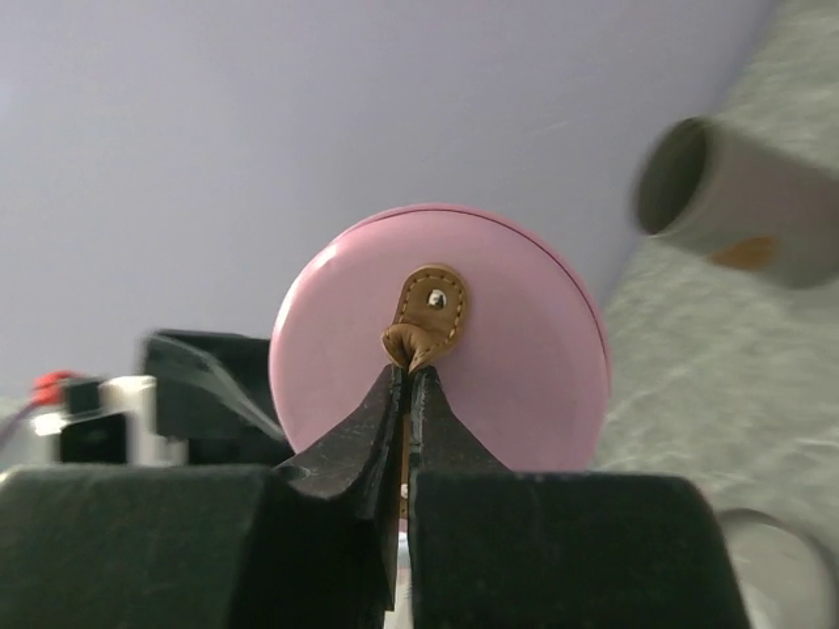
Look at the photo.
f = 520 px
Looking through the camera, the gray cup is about 14.8 inches away.
